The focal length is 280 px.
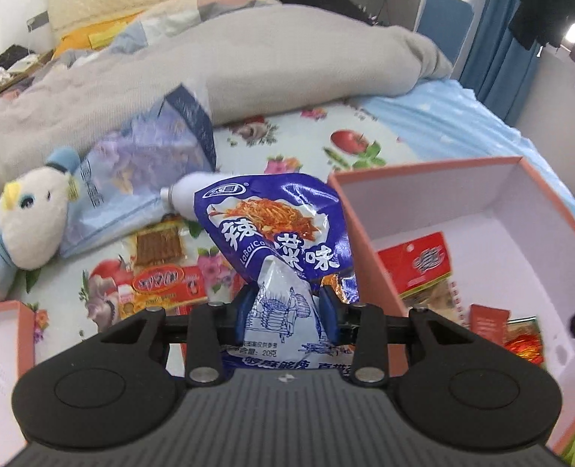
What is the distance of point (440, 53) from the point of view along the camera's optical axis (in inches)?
26.51

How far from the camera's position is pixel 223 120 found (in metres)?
0.450

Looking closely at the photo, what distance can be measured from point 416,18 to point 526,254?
69.69 inches

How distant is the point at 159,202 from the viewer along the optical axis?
0.327 meters

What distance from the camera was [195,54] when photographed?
48.3 centimetres

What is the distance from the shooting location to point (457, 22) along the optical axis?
1.042m

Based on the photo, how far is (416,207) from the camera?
307 millimetres

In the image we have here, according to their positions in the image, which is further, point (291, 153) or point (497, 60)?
point (497, 60)

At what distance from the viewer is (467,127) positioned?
0.556 metres

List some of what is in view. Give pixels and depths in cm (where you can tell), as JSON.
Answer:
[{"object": "pink box", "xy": [367, 231]}, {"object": "floral bedsheet", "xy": [318, 126], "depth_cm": 47.7}]

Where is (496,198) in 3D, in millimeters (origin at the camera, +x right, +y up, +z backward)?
(341, 54, -362)

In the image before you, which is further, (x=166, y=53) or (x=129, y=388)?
(x=166, y=53)

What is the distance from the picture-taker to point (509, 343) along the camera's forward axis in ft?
0.737

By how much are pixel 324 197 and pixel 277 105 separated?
35.0 centimetres

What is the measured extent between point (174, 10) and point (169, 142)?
0.665m

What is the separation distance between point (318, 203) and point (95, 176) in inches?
10.94

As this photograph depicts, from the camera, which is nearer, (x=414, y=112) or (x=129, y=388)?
(x=129, y=388)

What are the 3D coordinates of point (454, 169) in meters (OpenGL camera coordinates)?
(0.193, 0.072, -0.276)
